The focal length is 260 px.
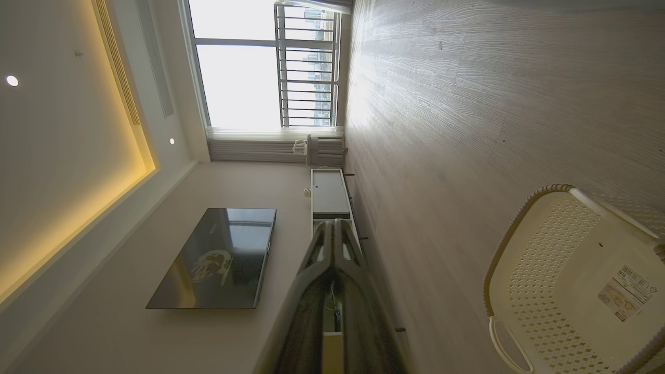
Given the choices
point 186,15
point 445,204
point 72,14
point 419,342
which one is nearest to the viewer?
point 445,204

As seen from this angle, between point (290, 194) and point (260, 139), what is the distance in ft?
3.761

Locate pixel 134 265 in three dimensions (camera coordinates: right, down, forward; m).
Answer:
(-1.627, 0.656, 2.074)

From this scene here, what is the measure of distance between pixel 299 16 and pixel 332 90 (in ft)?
3.314

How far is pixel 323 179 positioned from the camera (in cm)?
254.3

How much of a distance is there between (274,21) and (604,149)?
150.20 inches

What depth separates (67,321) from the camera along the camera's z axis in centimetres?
165.5

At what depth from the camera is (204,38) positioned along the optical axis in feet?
11.482

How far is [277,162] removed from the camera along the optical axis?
3588mm

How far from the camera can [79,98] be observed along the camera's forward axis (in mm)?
2304

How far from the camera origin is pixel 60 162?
2081mm

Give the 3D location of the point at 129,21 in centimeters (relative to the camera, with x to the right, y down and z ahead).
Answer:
(-224.1, -182.7, 273.0)

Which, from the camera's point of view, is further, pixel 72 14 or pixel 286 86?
pixel 286 86

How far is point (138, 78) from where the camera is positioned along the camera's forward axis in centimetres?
289.3

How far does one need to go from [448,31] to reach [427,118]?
1.059 feet

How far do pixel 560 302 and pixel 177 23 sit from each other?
4229 millimetres

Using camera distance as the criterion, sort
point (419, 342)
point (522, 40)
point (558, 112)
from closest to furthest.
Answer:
1. point (558, 112)
2. point (522, 40)
3. point (419, 342)

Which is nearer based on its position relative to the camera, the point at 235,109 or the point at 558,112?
the point at 558,112

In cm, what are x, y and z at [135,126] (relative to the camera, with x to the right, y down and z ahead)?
(-224.8, -68.4, 288.7)

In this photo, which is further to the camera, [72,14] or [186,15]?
[186,15]

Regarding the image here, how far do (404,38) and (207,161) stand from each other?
3350 millimetres

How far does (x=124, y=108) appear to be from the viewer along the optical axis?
280.6 centimetres

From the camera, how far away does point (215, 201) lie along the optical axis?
2812 mm
